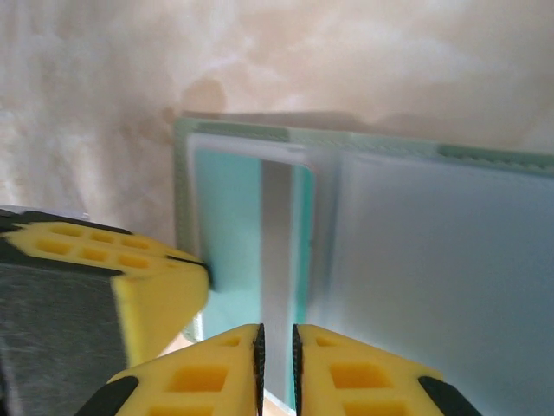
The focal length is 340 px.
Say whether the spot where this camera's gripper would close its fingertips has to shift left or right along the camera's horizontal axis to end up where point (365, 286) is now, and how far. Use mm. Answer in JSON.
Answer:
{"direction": "right", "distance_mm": 25}

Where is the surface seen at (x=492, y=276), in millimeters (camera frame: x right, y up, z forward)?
(50, -15, 78)

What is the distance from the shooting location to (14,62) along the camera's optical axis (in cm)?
23.6

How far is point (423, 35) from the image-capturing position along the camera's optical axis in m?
0.080

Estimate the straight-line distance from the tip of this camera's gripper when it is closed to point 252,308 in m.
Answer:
0.034

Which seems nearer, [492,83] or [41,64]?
[492,83]

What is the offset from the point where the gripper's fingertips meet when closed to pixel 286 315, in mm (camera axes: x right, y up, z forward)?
(2, 0, 23)

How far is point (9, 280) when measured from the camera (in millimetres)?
87

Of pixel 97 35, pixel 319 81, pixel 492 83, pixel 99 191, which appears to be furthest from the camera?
pixel 99 191

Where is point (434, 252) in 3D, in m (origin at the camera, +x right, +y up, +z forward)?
(0.039, -0.010, 0.085)

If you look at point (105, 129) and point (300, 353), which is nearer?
point (300, 353)

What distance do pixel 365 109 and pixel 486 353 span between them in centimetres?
6.8

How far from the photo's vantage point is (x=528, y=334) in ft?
0.249

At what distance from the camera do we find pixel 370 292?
9.6 centimetres

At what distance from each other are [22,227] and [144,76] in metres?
0.079

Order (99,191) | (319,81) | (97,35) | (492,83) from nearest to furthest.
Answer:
1. (492,83)
2. (319,81)
3. (97,35)
4. (99,191)

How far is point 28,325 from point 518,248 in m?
0.124

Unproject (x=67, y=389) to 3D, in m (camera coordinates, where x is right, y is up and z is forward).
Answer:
(-0.062, -0.052, 0.099)

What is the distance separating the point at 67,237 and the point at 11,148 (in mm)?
229

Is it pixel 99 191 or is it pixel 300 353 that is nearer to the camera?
pixel 300 353

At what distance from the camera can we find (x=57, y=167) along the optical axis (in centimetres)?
22.8

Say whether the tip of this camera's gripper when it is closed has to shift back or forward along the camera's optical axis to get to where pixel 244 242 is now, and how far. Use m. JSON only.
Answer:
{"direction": "forward", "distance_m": 0.028}

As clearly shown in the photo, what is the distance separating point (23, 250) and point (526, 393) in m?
0.135

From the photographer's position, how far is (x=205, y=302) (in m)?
0.133

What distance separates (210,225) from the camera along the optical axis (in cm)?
13.2

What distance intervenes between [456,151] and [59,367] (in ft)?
0.400

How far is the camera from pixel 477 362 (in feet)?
0.274
